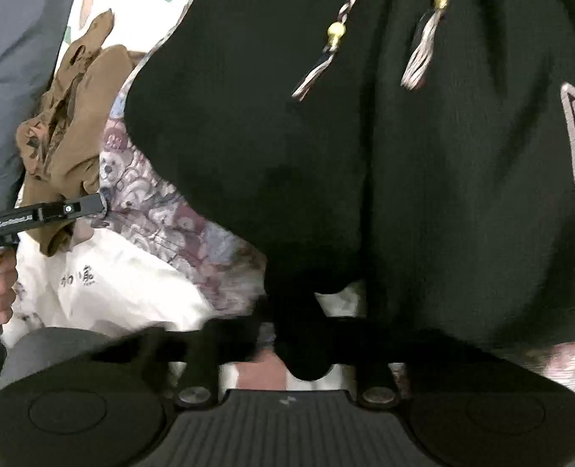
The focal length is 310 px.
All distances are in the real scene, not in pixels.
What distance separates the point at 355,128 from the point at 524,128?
9.2 cm

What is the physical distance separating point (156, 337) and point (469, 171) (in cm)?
14.4

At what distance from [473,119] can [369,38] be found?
0.281 feet

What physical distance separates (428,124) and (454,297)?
8.5 cm

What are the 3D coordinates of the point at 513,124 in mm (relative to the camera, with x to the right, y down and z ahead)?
(110, -53, 118)

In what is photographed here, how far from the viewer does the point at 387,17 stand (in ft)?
0.523

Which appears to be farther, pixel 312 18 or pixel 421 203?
pixel 312 18

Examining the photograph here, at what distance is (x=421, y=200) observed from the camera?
14.0 centimetres

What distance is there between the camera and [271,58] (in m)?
0.197

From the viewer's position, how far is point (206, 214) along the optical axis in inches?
8.12

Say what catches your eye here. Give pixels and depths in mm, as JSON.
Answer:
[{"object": "black garment", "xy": [376, 146], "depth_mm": 156}]

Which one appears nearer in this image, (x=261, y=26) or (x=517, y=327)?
(x=517, y=327)

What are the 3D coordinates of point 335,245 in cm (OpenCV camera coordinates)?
(2.5, 0.6, 16.5)

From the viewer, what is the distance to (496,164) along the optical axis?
0.398 feet

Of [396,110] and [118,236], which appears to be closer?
[396,110]

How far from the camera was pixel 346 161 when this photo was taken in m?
0.163

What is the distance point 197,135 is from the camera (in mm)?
210

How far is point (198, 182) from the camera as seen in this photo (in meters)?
0.207
